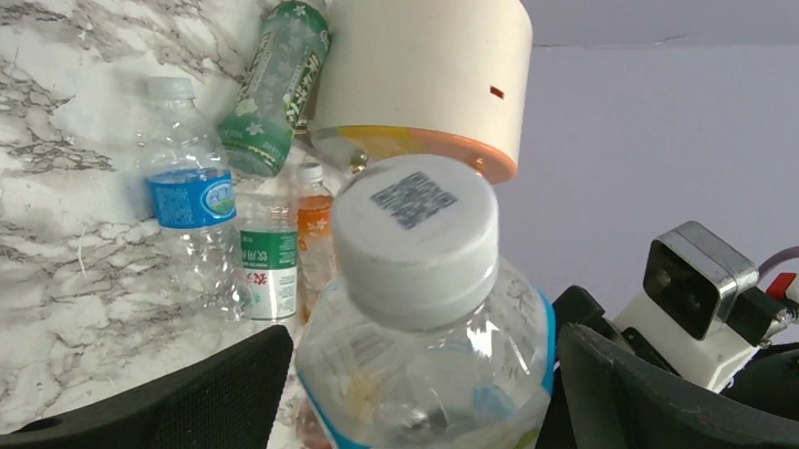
Query: Someone sharing the camera's viewpoint is told to glance toward the green bottle located at [259, 124]. With 12 o'clock straight ahead, should they glance nearer 3 o'clock or 9 o'clock? Format: JSON
Result: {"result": "9 o'clock"}
Query: If the green bottle located at [259, 124] swapped spots with whatever lies at the centre of the frame, would the centre item head left or right? Format: JSON
Result: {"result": "left"}
